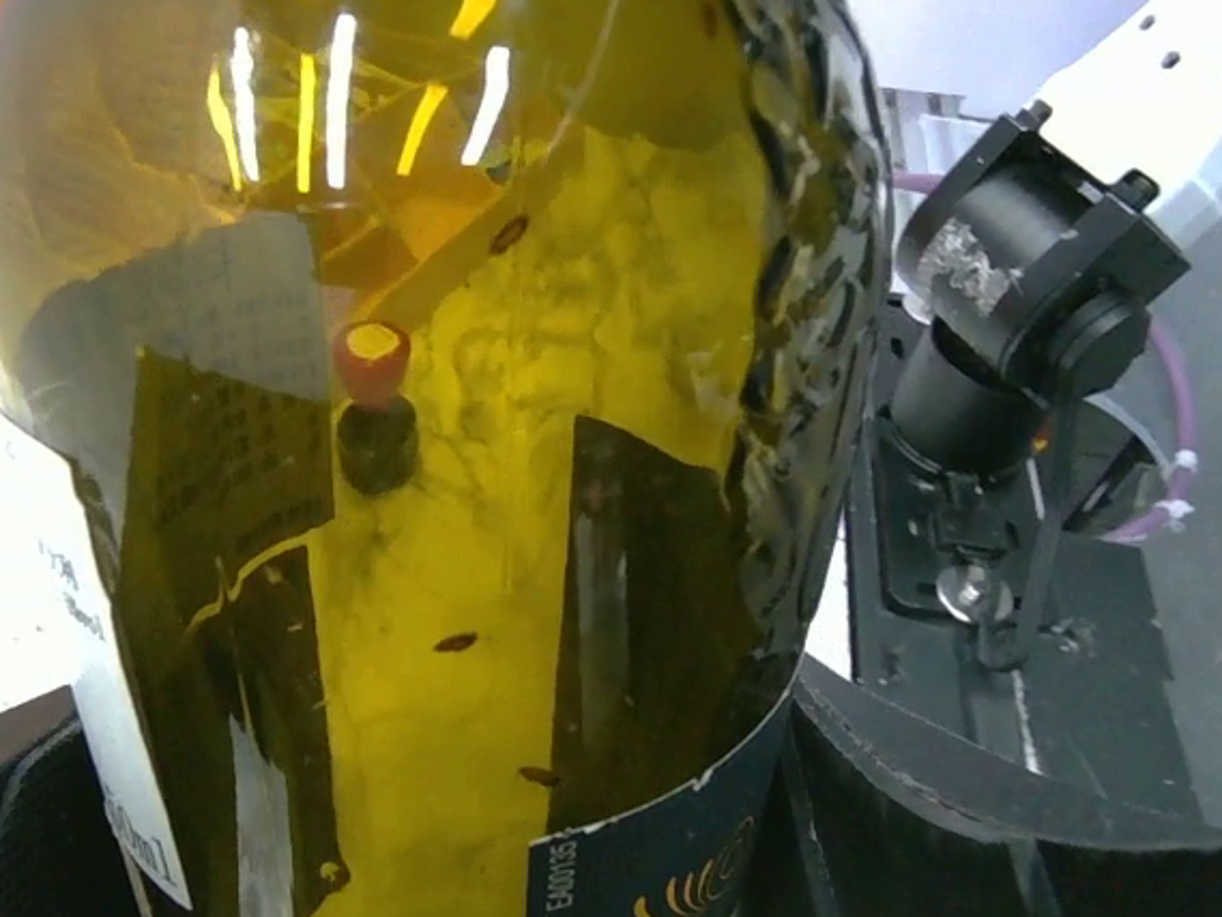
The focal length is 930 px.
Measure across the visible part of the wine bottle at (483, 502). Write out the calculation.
Actual size ≈ 5.7 cm
Opposite edges: (80, 502), (836, 502)
Apparent size = 836 − 80 = 756 px
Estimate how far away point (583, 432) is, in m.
0.065
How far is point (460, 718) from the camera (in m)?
0.069
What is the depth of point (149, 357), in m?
0.061
